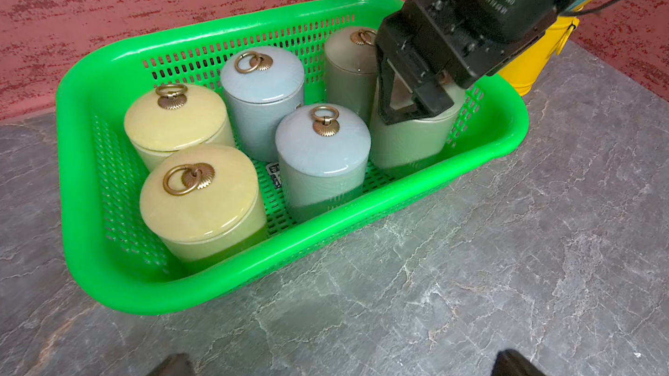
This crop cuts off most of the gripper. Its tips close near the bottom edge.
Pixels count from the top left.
Question: Is the sage-green ceramic tea canister at column 411, row 145 left or right of the gripper, and by how much?
Answer: 6.5 centimetres to the right

Question: Is the bright green perforated plastic basket at column 238, row 270 left or right of the gripper, and by how much?
Answer: 6.0 centimetres to the left

Question: Determine the axial distance between the fingertips and the sage-green ceramic tea canister at column 411, row 145.
Answer: 21.6 centimetres

Question: I need the approach-axis distance from the fingertips to the bright green perforated plastic basket at column 238, row 270.
Answer: 8.1 centimetres

